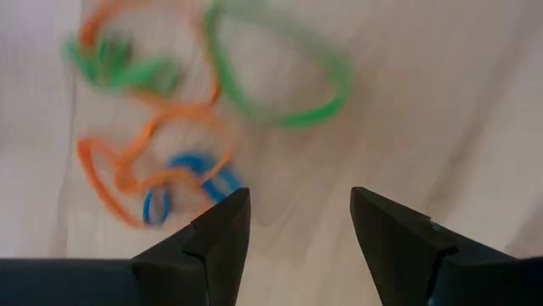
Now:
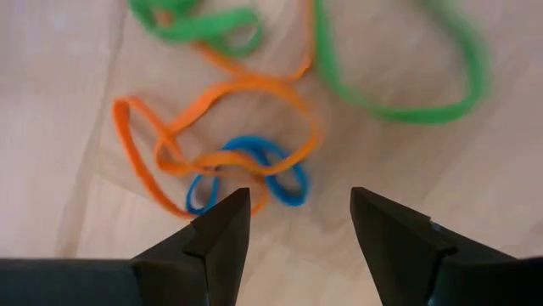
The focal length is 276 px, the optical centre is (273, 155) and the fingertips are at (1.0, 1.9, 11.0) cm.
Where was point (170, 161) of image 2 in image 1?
[127, 184]
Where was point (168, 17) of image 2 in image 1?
[106, 71]
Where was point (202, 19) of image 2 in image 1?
[133, 68]
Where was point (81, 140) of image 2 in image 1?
[55, 178]
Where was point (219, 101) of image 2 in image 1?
[156, 130]
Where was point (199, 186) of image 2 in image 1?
[153, 200]
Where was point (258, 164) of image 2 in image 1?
[196, 175]
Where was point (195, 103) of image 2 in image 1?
[139, 134]
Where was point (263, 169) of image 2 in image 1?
[201, 177]
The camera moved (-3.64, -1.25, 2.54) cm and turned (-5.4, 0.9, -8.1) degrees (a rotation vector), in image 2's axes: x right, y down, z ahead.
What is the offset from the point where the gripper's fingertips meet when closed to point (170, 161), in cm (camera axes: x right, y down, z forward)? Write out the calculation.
Same point in image 1: (127, 184)
Lens distortion: small
Corrected for the turn = (127, 184) rotated by (5.4, -0.9, 8.1) degrees = (121, 137)
Parallax in x = 121 − 170 = -49 px
Pixels from centre = 121 − 273 = -152 px
Depth = (focal length × move right − pixels from centre × move ahead) / parallax = (276 × (-3.64) − (-152) × 2.54) / (-49) = (-1004.64 − (-386.08)) / (-49) = -618.56 / (-49) = 12.6 cm
Right of the camera = (x − centre x) × depth / focal length = (170 − 273) × 12.6 / 276 = -4.7 cm
Down from the camera = (y − centre y) × depth / focal length = (161 − 155) × 12.6 / 276 = 0.3 cm
Offset = (right, down, depth) − fingertips = (-4.7, 0.3, 12.6) − (1.0, 1.9, 11.0) = (-5.7, -1.6, 1.6) cm
Between the fingers? no
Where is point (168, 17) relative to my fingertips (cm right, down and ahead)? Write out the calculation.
Same point in image 1: (106, 71)
Lens distortion: small
Corrected for the turn = (106, 71) rotated by (5.4, -0.9, 8.1) degrees = (110, 16)
Parallax in x = 110 − 168 = -58 px
Pixels from centre = 110 − 273 = -163 px
Depth = (focal length × move right − pixels from centre × move ahead) / parallax = (276 × (-3.64) − (-163) × 2.54) / (-58) = (-1004.64 − (-414.02)) / (-58) = -590.62 / (-58) = 10.2 cm
Right of the camera = (x − centre x) × depth / focal length = (168 − 273) × 10.2 / 276 = -3.9 cm
Down from the camera = (y − centre y) × depth / focal length = (17 − 155) × 10.2 / 276 = -5.1 cm
Offset = (right, down, depth) − fingertips = (-3.9, -5.1, 10.2) − (1.0, 1.9, 11.0) = (-4.9, -7.0, -0.8) cm
Between the fingers? no
